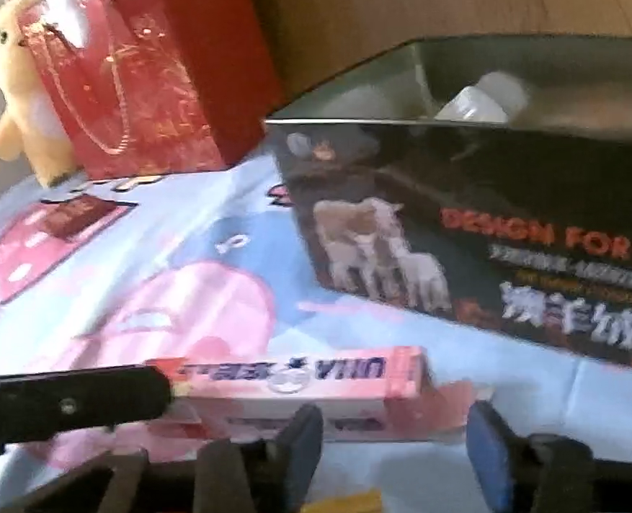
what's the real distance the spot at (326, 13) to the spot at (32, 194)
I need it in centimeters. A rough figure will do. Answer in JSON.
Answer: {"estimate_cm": 37}
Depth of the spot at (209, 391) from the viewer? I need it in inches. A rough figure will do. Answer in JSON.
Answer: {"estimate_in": 7}
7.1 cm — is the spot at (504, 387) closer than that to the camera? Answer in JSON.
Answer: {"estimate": false}
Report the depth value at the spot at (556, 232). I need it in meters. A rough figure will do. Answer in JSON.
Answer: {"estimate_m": 0.14}
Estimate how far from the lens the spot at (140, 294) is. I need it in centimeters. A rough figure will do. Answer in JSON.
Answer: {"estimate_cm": 29}
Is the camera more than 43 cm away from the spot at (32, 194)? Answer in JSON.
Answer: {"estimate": true}
